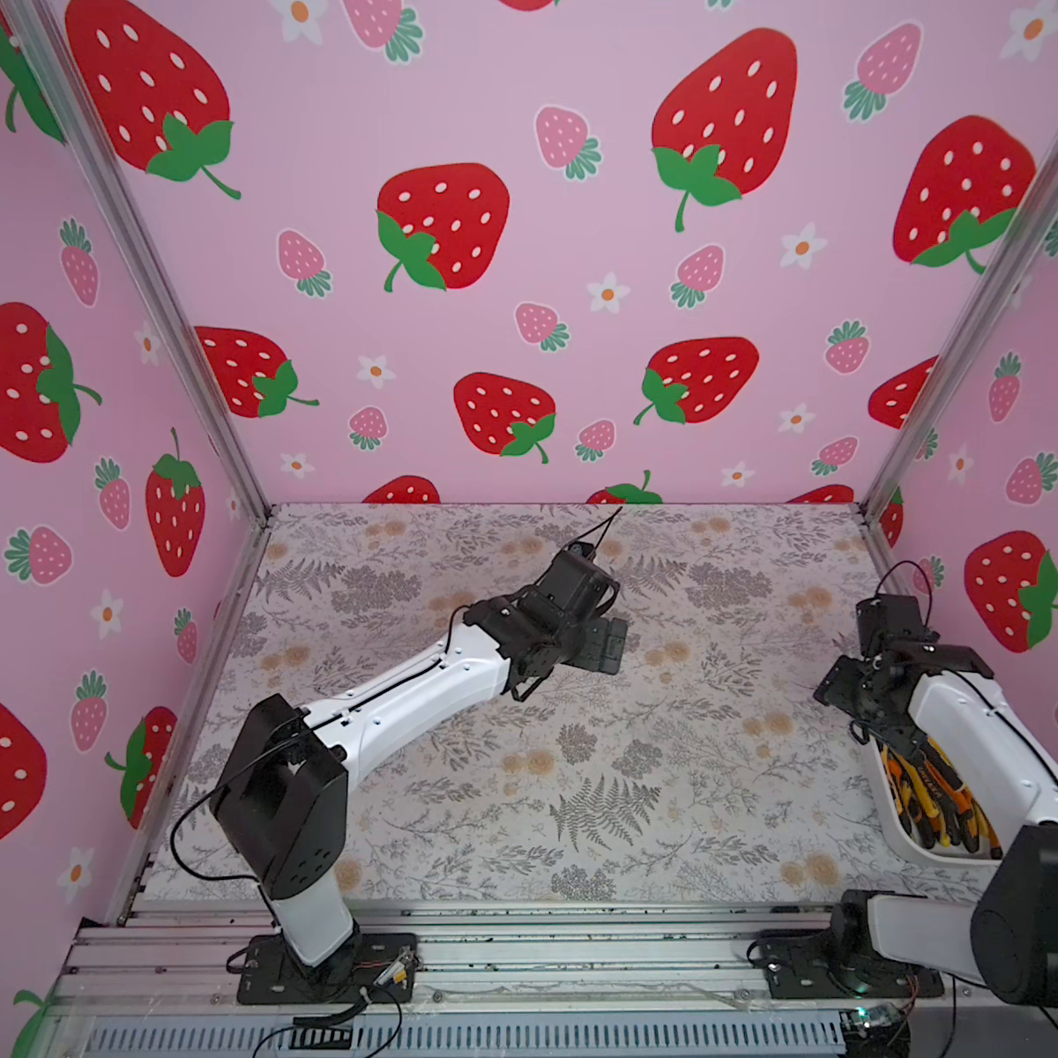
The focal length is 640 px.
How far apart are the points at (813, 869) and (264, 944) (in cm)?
68.2
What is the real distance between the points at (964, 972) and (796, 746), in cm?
43.3
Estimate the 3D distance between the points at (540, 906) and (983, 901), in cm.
51.1
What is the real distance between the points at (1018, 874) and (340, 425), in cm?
106.6
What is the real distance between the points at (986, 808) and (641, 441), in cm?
80.1
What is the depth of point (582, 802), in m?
0.880
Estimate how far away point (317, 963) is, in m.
0.627
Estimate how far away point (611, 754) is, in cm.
92.4
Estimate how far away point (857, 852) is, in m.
0.841
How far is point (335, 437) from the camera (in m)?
1.149
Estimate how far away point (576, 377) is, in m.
1.064
